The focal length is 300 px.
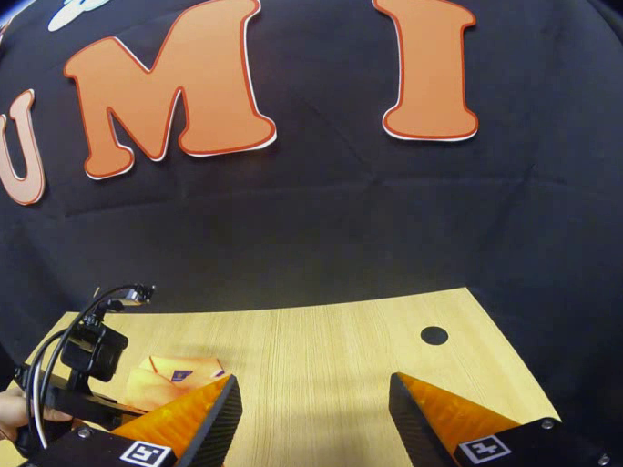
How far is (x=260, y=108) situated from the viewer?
15.17 inches

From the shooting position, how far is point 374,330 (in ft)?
1.663

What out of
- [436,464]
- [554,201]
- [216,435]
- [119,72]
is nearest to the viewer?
[436,464]

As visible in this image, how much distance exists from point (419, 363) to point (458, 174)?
36.1cm

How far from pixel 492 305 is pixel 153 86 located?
2.764ft

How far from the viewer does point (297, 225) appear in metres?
0.496

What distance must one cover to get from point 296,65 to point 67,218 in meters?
0.566

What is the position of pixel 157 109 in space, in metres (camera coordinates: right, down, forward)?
(-0.238, -0.227, 0.374)

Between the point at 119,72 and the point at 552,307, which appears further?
the point at 552,307

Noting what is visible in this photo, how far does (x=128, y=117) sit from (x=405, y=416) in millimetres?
538

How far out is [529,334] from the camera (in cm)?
50.0

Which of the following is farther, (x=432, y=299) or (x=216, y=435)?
(x=432, y=299)

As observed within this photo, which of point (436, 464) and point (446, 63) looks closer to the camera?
point (436, 464)

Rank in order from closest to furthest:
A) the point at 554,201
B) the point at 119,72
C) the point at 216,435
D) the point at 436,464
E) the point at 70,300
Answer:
the point at 436,464 < the point at 216,435 < the point at 119,72 < the point at 554,201 < the point at 70,300

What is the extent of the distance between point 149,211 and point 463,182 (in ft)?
1.816

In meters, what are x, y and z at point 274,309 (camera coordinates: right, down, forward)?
(-0.080, 0.185, 0.610)

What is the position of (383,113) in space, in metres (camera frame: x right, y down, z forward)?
(0.105, -0.202, 0.386)

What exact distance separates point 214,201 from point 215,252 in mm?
119

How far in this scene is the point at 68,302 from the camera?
1.983ft

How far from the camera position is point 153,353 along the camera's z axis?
49.0 centimetres

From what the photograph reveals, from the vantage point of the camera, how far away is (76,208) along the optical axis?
461mm

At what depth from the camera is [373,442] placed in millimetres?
282

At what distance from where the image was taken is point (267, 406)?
1.197 ft
